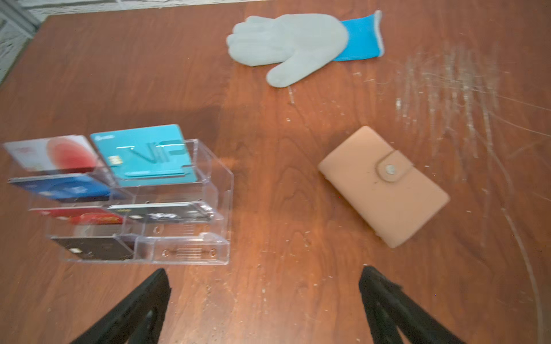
The glove located at x=286, y=41 — depth in m? A rough figure will do. Answer: 0.29 m.
How much is the width of the card holder located at x=384, y=184 in m? A rough figure will do. Answer: 0.08 m.
Please report the distance between the lens and the card holder located at x=384, y=184. Use m. A rough figure will do. Answer: 0.20 m.
